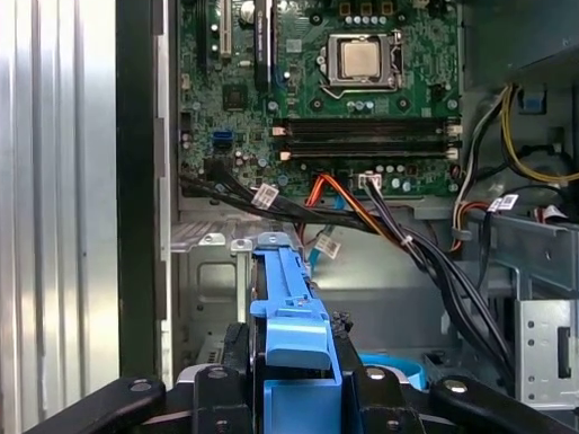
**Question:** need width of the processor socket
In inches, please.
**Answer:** about 2.2 inches

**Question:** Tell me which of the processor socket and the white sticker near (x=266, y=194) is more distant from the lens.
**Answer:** the processor socket

